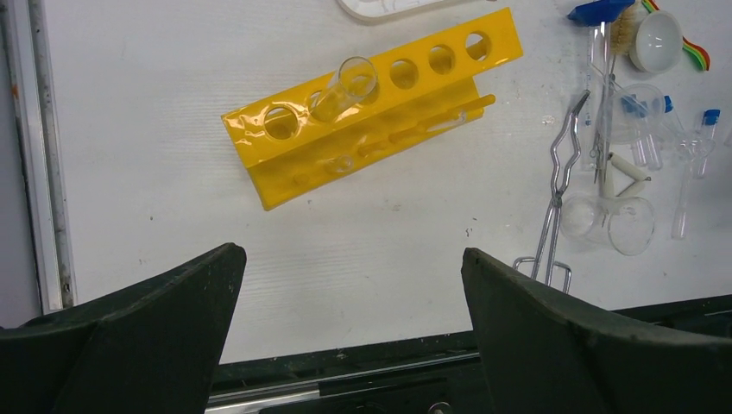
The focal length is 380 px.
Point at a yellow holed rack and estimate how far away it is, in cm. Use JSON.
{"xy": [433, 77], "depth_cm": 27.3}
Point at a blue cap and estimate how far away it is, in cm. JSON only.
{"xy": [712, 114], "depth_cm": 44.6}
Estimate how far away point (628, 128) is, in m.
0.423
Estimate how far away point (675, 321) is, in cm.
47.3
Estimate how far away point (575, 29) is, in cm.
39.9
